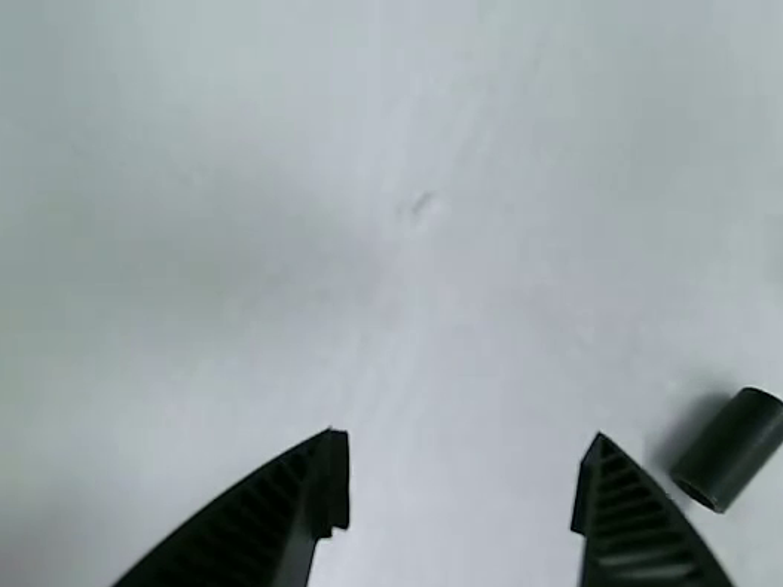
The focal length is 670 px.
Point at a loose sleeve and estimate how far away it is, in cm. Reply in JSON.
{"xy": [736, 451], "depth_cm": 18.1}
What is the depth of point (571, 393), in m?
0.195
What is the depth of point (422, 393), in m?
0.194
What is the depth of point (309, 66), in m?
0.197
